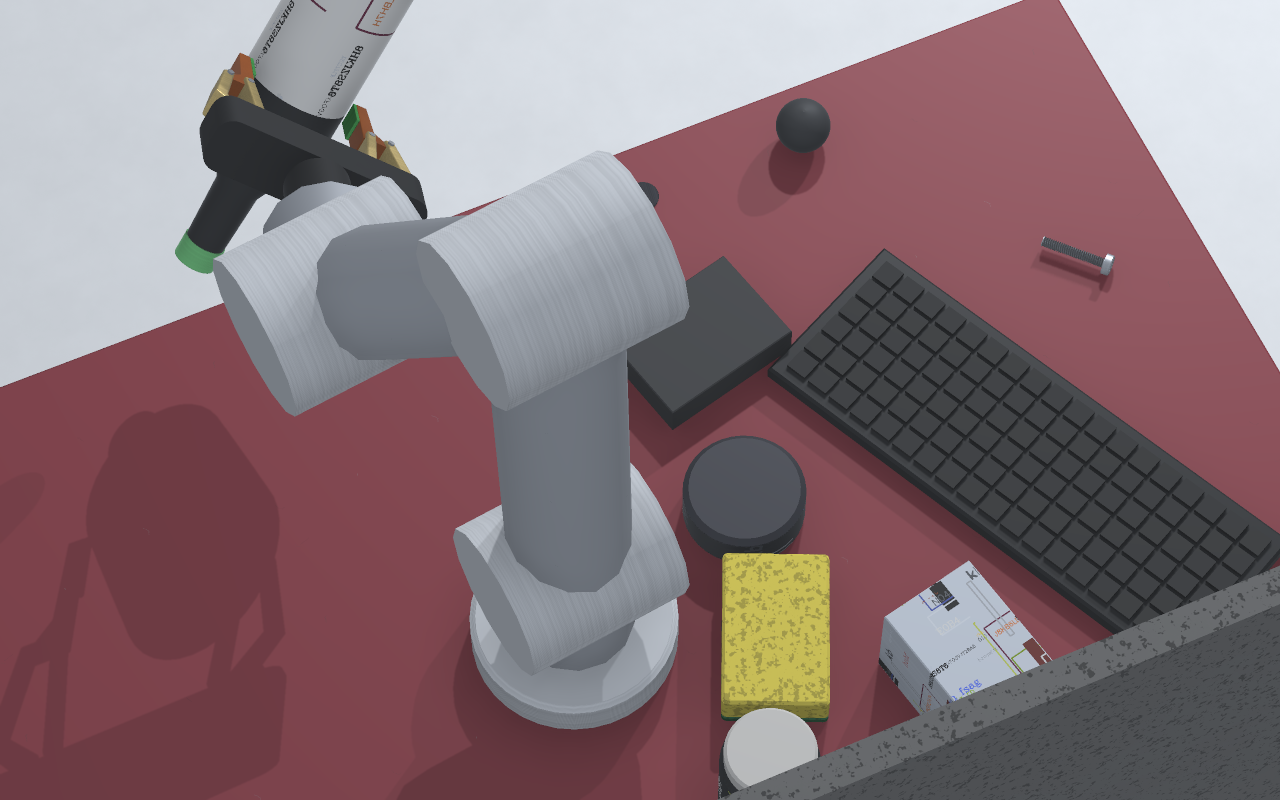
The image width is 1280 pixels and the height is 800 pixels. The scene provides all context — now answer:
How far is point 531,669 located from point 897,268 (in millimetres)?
443

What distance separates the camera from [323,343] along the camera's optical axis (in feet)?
7.140

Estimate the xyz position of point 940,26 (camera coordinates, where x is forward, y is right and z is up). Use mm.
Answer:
(3691, 304, 378)

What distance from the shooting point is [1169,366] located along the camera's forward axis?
8.452 feet

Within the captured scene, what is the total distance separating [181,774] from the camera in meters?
2.437

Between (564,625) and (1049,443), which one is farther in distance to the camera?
(1049,443)

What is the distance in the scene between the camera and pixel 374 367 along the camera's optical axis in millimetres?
2211

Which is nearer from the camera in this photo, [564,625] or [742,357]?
[564,625]

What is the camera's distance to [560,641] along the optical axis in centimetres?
233.7

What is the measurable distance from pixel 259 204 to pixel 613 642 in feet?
4.212

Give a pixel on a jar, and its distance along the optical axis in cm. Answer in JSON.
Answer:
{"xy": [763, 748], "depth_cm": 232.5}

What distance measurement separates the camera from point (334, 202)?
2220 millimetres

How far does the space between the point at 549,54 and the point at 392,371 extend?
3.778 ft

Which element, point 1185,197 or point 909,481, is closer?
point 909,481

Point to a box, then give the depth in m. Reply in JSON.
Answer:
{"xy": [707, 345], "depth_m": 2.556}

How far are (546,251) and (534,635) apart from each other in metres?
0.394

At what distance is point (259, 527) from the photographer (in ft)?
8.275

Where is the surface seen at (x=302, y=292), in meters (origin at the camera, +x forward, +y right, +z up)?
(2.170, -0.201, 0.064)

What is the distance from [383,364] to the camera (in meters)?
2.216
